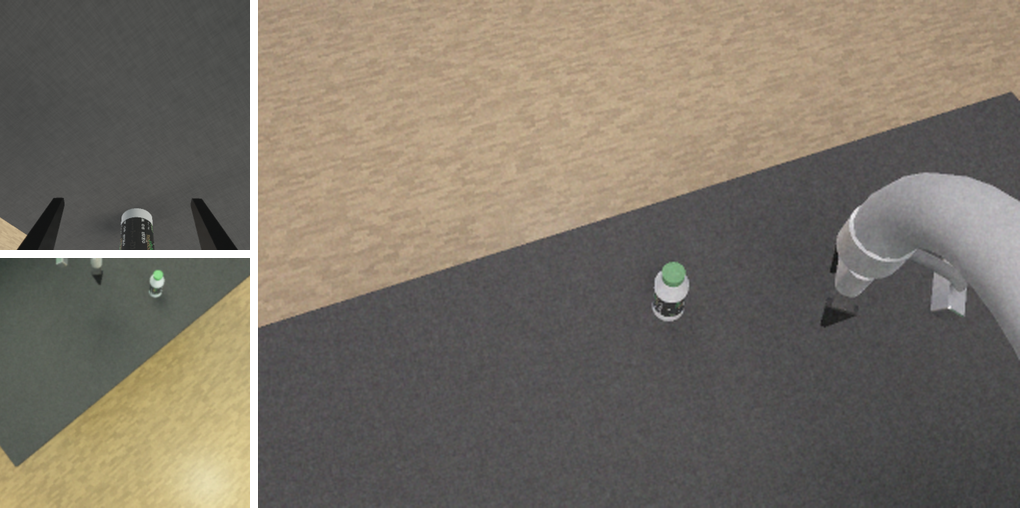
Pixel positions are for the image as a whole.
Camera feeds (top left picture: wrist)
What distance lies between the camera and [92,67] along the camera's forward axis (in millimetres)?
218

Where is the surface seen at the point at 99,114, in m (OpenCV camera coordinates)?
(-0.030, -0.012, 0.244)

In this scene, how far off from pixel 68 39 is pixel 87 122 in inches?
3.54

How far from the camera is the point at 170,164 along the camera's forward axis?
0.273 m

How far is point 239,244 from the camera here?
0.345m

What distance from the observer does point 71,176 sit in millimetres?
290

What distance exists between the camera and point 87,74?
0.222 m

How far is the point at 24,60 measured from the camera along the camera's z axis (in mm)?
218

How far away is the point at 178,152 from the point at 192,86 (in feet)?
0.275

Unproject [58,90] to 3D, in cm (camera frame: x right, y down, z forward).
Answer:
(-7.1, -3.7, 23.2)

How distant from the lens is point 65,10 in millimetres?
195

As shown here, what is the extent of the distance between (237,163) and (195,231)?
5.41 inches

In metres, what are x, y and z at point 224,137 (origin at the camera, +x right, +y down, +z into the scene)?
(0.116, 0.015, 0.252)

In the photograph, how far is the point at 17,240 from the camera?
5.524ft

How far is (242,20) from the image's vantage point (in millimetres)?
193
